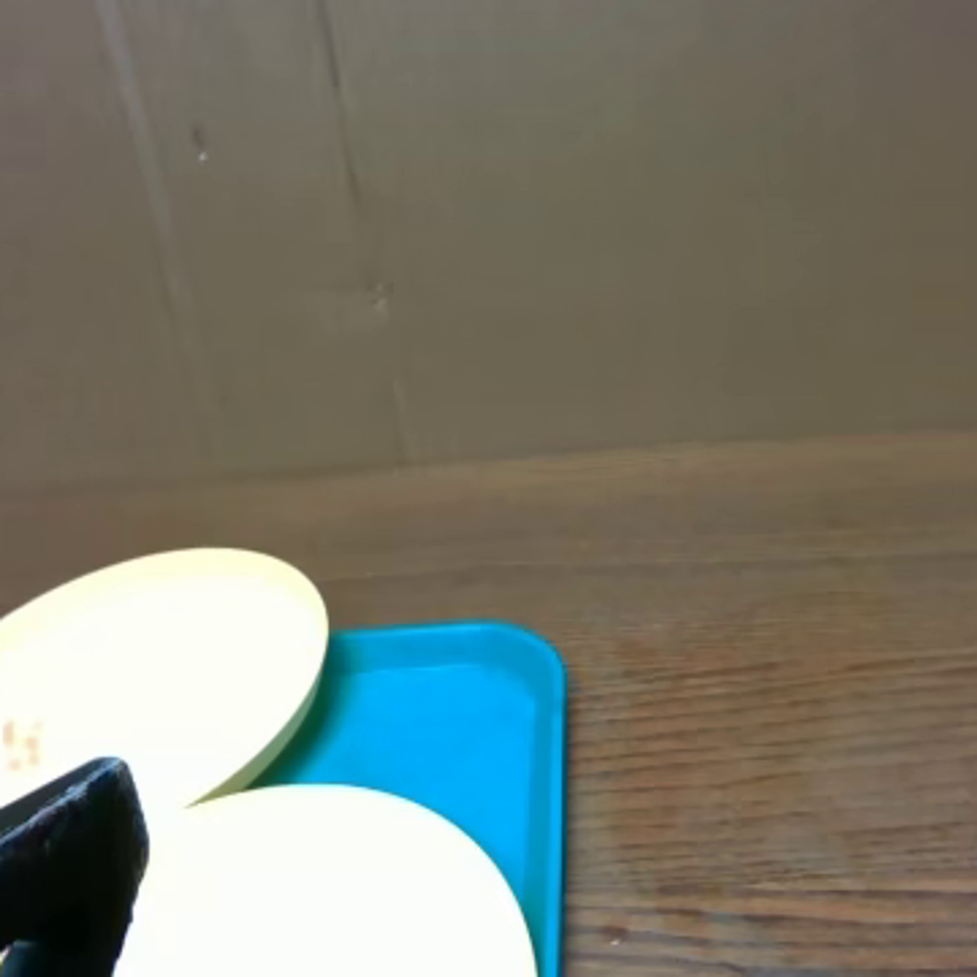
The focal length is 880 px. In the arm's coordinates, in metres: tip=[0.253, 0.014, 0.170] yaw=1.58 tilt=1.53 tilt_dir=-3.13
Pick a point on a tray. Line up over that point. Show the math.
Tray: pixel (473, 690)
Spot straight below the gripper: below the picture
Offset right in the picture ≈ -0.061 m
Offset up in the picture ≈ 0.245 m
Picture right, in the arm's axes = (cos(yaw), sin(yaw)) = (cos(1.58), sin(1.58)) = (-0.009, 1.000)
Picture up, in the arm's axes = (-sin(yaw), cos(yaw)) = (-1.000, -0.009)
Move = offset right × picture right + offset up × picture up = -0.061 × (-0.009, 1.000) + 0.245 × (-1.000, -0.009) = (-0.244, -0.063) m
Target = tip + move = (0.253, 0.014) + (-0.244, -0.063) = (0.009, -0.049) m
Distance to move = √((-0.244)² + (-0.063)²) = 0.252 m
Lined up before the move (within 0.02 m)? 0.252 ≥ 0.02, so no
